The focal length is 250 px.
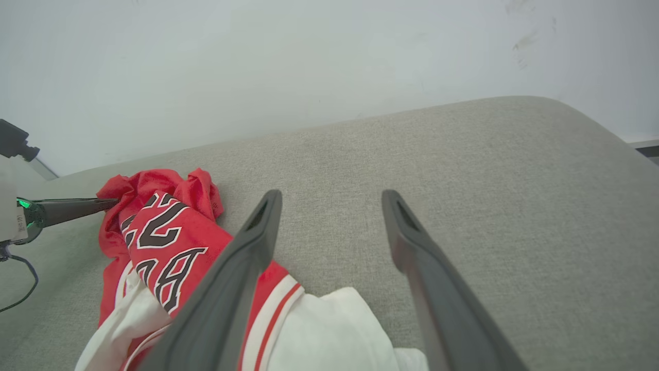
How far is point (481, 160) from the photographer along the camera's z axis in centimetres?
28.3

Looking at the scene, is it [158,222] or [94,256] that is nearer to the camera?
[158,222]

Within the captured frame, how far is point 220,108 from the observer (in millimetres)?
624

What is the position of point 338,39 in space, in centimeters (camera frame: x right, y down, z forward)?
(2.3, -29.1, 50.9)

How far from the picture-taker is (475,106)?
388 millimetres

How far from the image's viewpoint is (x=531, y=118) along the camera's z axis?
33.4 cm

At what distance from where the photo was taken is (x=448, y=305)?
6.5cm

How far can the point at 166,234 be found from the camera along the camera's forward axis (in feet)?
0.801

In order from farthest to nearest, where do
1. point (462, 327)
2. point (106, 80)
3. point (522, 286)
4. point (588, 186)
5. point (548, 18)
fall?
1. point (106, 80)
2. point (548, 18)
3. point (588, 186)
4. point (522, 286)
5. point (462, 327)

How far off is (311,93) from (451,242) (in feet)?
1.562

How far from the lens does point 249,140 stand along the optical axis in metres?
0.448

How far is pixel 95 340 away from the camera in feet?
0.561

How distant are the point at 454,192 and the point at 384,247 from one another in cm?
9.7

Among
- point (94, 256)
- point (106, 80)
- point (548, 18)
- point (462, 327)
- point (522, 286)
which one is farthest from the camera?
point (106, 80)

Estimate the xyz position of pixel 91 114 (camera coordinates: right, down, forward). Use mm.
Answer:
(-639, -184, 656)

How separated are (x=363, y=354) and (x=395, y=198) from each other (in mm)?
115

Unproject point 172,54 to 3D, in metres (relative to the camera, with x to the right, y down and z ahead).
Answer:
(-0.340, -0.282, 0.542)

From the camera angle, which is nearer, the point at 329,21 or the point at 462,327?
the point at 462,327

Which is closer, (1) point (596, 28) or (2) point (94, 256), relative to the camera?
(2) point (94, 256)

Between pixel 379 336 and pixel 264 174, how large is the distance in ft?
0.794

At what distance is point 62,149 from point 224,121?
56.6 centimetres

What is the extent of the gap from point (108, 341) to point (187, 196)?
145 millimetres

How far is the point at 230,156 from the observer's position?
0.409 meters
